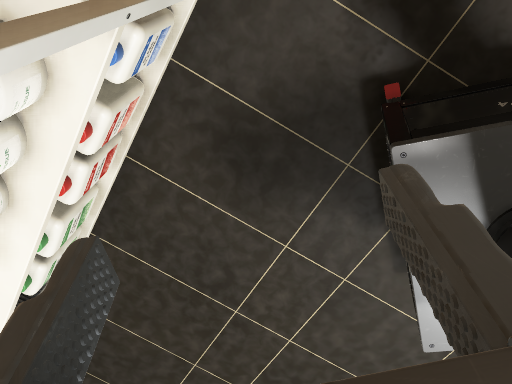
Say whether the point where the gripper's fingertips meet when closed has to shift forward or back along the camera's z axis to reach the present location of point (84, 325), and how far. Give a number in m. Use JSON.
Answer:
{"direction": "back", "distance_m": 0.023}

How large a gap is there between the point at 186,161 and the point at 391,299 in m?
0.70

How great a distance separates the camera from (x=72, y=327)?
125 mm

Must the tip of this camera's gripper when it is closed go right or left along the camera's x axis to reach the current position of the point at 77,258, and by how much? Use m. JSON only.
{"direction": "left", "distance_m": 0.049}

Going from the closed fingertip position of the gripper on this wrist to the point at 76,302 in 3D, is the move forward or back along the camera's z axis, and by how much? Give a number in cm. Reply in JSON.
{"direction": "back", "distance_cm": 2.5}

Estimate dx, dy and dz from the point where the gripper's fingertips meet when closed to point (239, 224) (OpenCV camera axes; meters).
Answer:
(-0.041, 0.079, 1.161)

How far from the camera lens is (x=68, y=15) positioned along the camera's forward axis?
477 millimetres

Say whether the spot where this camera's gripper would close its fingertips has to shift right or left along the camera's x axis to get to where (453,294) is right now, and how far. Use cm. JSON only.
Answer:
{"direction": "right", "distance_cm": 4.4}

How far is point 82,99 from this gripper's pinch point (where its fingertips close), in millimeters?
571

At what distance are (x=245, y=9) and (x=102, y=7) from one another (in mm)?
559

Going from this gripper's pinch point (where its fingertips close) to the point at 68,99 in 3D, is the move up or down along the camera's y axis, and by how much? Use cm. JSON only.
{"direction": "up", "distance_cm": 14.1}

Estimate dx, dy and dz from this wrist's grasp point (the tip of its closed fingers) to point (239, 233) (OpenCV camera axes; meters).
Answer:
(-0.042, 0.105, 1.175)

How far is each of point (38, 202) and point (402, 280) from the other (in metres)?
0.97

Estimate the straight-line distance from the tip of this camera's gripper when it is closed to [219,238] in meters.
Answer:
1.20

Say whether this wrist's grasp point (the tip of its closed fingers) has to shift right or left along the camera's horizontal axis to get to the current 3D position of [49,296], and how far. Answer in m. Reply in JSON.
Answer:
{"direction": "left", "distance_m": 0.051}

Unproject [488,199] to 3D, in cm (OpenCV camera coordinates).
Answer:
(41.6, 1.3, 84.4)

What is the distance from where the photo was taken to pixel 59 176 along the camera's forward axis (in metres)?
0.72

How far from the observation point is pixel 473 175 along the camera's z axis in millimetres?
828

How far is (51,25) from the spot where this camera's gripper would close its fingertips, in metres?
0.38

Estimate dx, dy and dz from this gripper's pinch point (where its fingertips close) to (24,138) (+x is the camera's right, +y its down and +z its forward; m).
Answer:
(-0.333, -0.090, 0.535)
